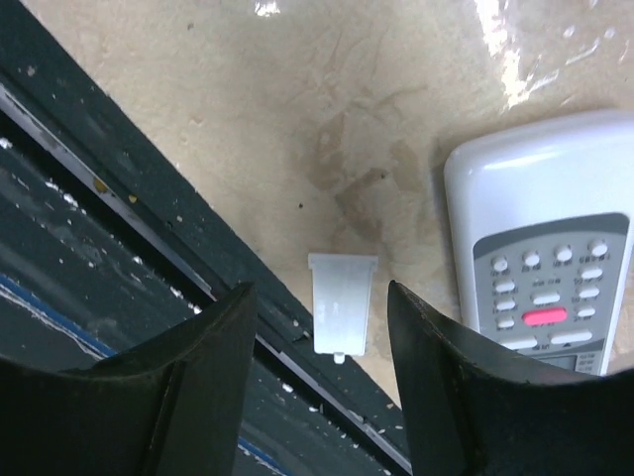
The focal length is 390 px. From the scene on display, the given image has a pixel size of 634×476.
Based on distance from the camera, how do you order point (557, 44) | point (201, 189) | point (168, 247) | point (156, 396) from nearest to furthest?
point (156, 396) < point (557, 44) < point (201, 189) < point (168, 247)

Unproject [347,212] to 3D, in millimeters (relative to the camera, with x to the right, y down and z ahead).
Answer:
(8, -11, 139)

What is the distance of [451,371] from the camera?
0.074 metres

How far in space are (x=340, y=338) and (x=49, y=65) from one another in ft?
0.501

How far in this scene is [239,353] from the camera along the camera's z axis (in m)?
0.116

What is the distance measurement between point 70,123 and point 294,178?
87mm

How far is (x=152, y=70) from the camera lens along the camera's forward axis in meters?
0.113

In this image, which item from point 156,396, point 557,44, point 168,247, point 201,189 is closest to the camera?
point 156,396

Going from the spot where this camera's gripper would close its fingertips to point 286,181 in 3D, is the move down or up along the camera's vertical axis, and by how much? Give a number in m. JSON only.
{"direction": "up", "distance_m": 0.039}

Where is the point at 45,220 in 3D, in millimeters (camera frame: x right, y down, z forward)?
(-106, -9, 146)

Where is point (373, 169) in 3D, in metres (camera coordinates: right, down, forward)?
(0.016, -0.024, 0.128)

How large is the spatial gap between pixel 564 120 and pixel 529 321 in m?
0.070

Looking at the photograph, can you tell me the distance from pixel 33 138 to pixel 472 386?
15.8 cm

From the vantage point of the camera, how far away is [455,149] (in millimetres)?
118

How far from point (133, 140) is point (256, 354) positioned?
0.112 metres

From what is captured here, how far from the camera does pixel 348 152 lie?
0.125m

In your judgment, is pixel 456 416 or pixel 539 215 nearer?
pixel 456 416

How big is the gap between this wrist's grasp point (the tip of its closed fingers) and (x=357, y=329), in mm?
37

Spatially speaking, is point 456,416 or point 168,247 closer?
point 456,416

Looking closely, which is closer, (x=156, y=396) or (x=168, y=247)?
(x=156, y=396)

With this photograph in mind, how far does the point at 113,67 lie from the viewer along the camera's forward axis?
11.3 centimetres

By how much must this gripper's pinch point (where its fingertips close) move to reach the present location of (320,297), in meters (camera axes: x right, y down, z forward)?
(0.000, 0.005, 0.016)

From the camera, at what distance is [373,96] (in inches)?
4.46

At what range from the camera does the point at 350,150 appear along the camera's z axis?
12.4cm

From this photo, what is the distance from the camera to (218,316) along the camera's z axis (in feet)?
0.348

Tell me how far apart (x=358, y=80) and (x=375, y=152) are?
0.074 ft

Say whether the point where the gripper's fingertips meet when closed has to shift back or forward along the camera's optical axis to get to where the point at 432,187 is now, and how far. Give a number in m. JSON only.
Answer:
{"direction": "back", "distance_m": 0.019}
